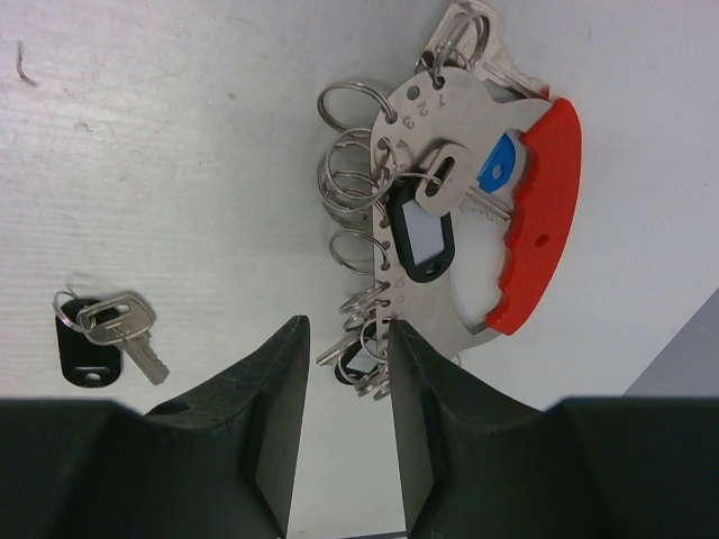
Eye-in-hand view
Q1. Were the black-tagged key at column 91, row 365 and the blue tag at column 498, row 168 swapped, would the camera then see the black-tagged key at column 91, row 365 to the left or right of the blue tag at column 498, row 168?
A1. right

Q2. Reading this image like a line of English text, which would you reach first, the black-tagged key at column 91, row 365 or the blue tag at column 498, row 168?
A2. the black-tagged key

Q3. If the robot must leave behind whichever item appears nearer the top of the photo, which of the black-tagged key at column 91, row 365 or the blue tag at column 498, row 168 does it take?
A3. the black-tagged key

